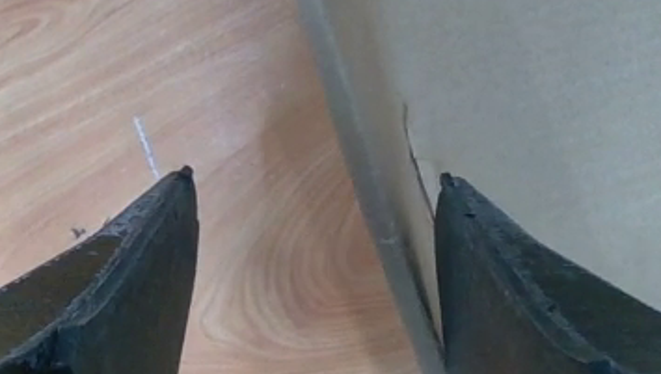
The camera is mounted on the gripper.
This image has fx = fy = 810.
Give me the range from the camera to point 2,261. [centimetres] about 21 centimetres
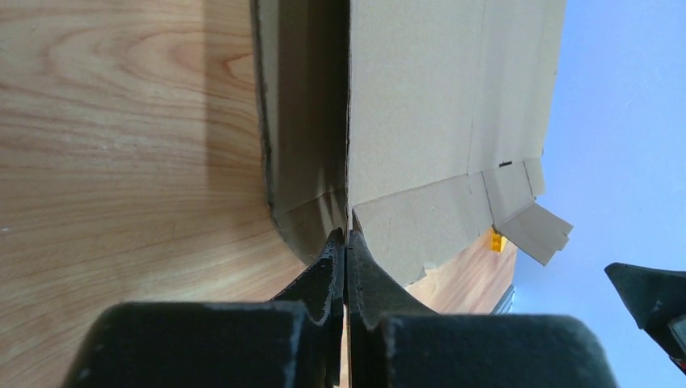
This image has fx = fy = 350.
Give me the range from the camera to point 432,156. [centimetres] about 26 centimetres
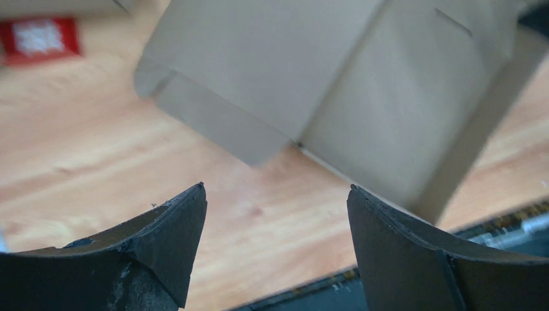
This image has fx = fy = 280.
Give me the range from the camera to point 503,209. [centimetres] about 39 centimetres
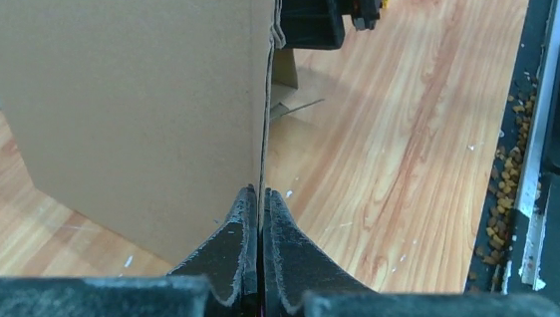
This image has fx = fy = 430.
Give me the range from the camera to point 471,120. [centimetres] about 39 centimetres
